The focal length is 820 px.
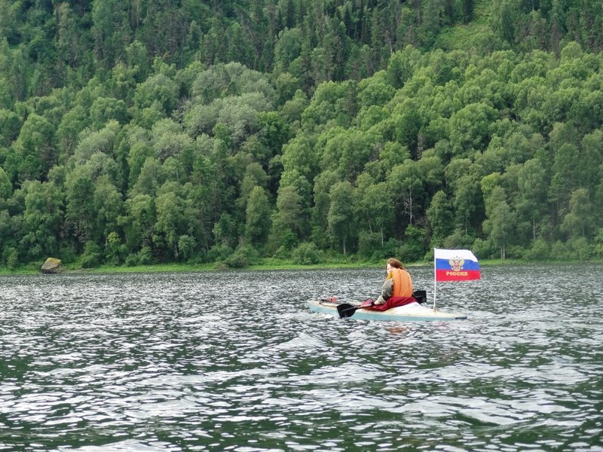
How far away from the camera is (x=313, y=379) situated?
29578 millimetres

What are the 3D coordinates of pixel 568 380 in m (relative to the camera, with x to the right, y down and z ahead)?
(9.00, 5.22, 27.56)

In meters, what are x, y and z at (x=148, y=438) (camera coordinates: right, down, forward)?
(-4.06, 5.64, 21.69)

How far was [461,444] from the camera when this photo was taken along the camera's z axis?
789 inches

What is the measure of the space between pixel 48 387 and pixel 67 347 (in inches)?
452

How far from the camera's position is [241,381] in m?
29.6

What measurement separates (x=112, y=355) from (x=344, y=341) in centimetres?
1107

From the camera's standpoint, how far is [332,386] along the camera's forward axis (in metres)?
28.0

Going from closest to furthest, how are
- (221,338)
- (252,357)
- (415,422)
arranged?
(415,422) → (252,357) → (221,338)

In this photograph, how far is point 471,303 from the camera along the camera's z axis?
60000 mm

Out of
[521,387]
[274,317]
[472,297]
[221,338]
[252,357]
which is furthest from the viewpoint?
[472,297]

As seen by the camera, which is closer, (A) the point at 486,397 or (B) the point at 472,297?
(A) the point at 486,397

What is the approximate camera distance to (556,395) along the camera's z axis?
25.4 metres

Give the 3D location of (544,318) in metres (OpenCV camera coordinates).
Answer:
(13.92, 5.29, 46.88)

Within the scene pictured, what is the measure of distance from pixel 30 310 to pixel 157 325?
1956 centimetres

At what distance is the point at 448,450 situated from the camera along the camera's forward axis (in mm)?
19672

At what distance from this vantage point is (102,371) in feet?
108

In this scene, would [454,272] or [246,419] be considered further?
[454,272]

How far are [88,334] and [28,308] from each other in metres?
24.1

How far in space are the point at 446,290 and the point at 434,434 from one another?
55.8 m

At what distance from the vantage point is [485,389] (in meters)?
26.6

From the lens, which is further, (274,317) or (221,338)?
(274,317)

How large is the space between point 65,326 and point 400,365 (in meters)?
27.1
